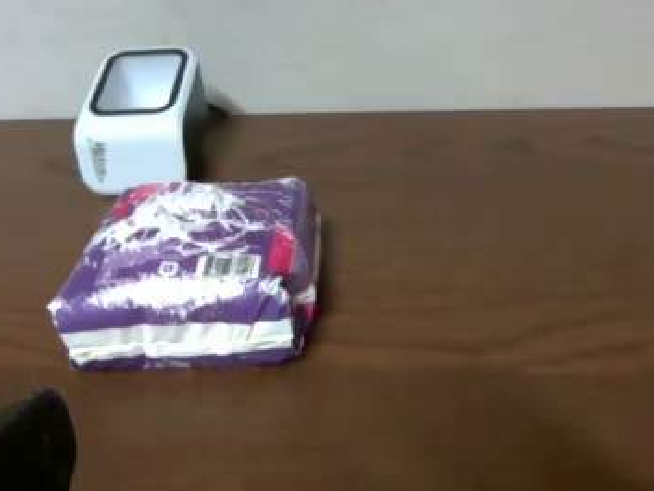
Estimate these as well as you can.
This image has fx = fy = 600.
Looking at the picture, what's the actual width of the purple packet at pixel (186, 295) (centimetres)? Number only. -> 13.0
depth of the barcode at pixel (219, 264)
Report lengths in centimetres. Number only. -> 31.1
